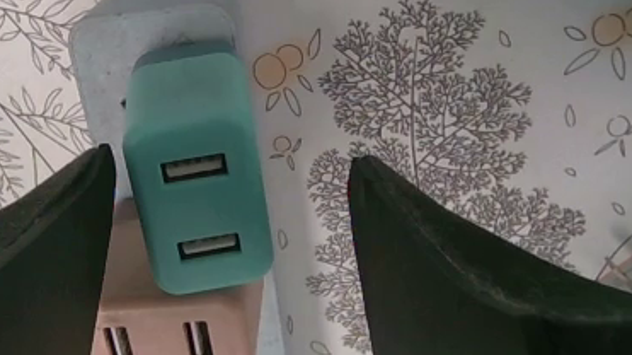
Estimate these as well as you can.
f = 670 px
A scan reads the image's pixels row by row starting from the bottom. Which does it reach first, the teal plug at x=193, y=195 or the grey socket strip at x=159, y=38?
The teal plug
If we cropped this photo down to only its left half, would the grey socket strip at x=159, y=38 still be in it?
Yes
